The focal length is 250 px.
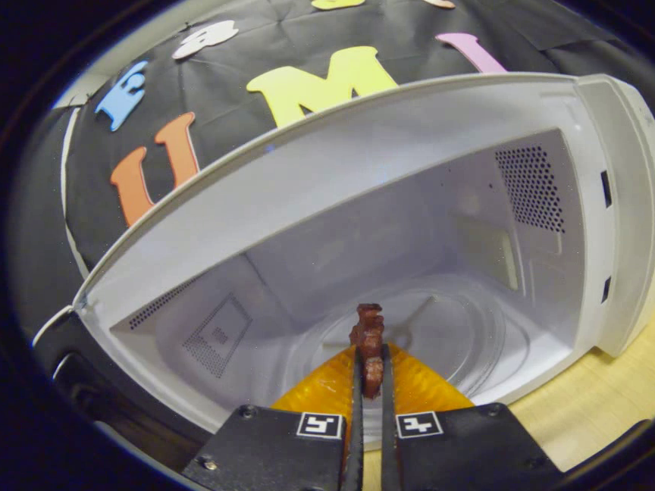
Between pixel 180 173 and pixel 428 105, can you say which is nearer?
pixel 428 105

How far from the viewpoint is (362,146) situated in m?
0.088

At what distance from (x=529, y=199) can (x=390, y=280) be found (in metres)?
0.262

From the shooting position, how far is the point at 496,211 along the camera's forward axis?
16.5 centimetres

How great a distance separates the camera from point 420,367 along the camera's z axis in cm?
10.4

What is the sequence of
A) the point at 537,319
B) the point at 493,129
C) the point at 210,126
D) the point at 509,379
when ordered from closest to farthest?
the point at 493,129, the point at 509,379, the point at 537,319, the point at 210,126

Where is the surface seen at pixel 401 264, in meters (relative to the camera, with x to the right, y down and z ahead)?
(0.111, 0.032, 0.351)

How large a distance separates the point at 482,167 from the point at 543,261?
99 millimetres

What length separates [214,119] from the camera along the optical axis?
0.433 meters

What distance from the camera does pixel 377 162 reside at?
8.9cm

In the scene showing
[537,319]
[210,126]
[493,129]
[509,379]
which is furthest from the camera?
[210,126]

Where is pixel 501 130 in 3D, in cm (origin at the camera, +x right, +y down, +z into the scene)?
(7.9, -6.3, 7.9)

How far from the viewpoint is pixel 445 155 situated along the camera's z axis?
0.086 metres

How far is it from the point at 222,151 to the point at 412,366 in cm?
53.0

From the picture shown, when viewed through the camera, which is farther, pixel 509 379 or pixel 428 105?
pixel 509 379

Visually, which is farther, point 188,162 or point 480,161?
point 188,162

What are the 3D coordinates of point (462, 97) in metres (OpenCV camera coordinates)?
(0.057, -0.077, 0.076)

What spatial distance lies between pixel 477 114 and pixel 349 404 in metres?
0.152

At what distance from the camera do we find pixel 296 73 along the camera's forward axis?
431mm

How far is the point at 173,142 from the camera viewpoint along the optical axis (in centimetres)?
43.2

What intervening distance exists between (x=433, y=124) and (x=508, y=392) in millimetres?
199

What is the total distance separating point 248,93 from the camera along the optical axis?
0.433 m

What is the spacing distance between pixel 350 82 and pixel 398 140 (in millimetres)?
512
